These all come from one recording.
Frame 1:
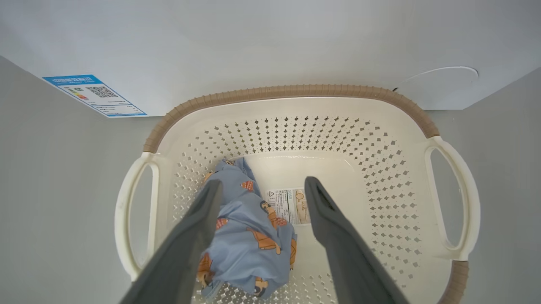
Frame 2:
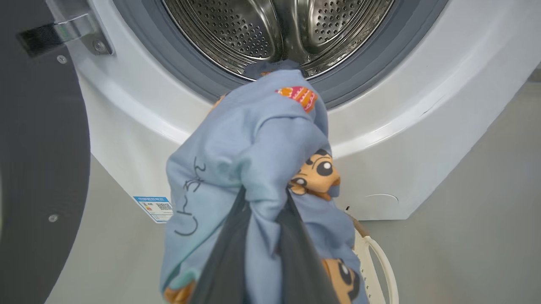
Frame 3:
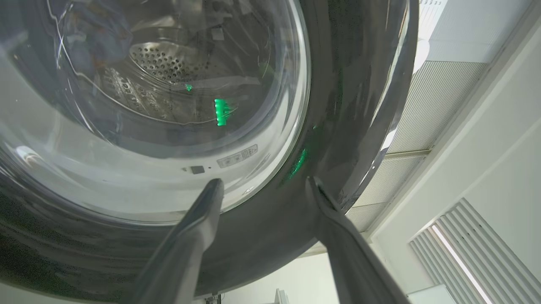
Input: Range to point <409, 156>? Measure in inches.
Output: Measured from the camera, point <409, 156> is 46.8 in away.
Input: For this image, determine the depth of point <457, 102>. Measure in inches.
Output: The z-distance from the camera to point <457, 102> is 40.3 in.
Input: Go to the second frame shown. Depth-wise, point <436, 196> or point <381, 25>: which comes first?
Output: Of point <436, 196> and point <381, 25>, the lower depth value goes to point <381, 25>.
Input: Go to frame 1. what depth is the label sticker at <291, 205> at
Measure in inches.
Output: The estimated depth of the label sticker at <291, 205> from the camera is 11.6 in.
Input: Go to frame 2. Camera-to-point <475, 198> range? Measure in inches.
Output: The depth of point <475, 198> is 18.4 in.
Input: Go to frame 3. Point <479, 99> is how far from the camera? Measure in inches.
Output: The camera's distance to point <479, 99> comes out to 38.6 in.
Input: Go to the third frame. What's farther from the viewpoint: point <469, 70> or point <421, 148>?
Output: Of point <469, 70> and point <421, 148>, the one sitting further away is point <421, 148>.
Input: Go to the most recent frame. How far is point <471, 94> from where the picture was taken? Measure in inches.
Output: The distance between the lens and point <471, 94> is 39.4 in.
